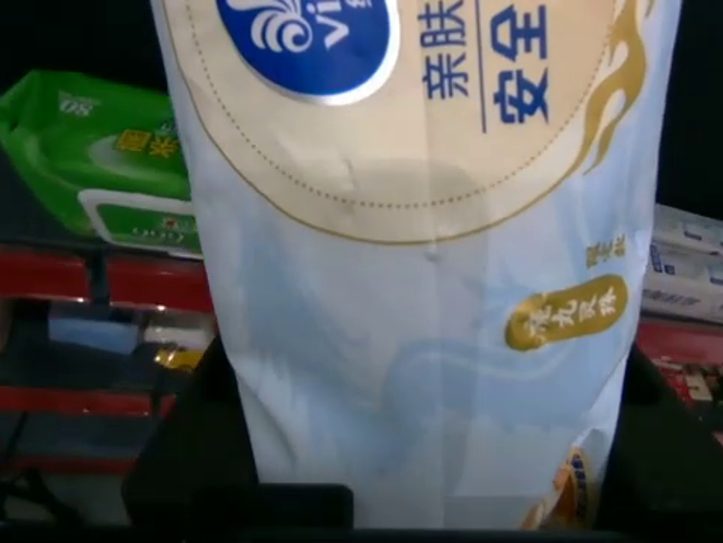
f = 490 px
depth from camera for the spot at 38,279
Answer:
About 36.7 centimeters.
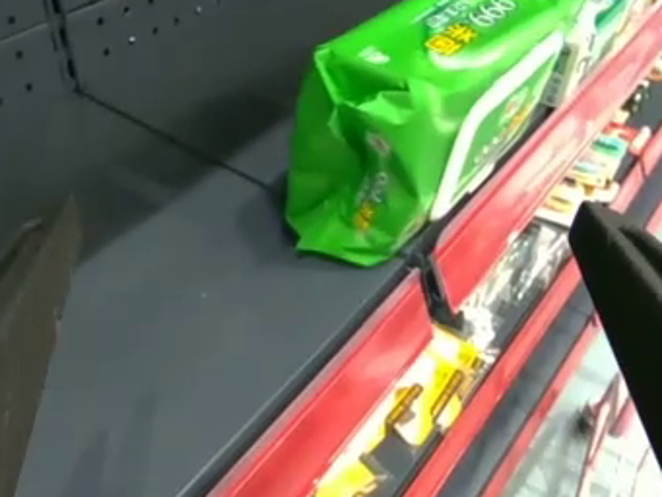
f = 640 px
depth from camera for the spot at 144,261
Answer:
About 34.0 centimeters.
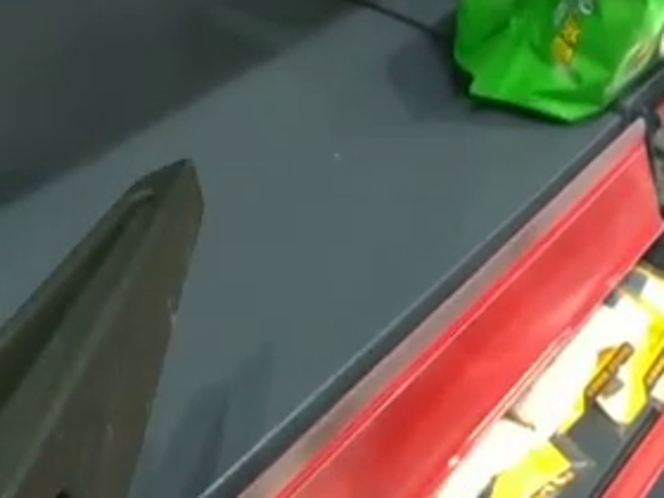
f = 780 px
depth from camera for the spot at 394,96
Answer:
About 30.5 centimeters.
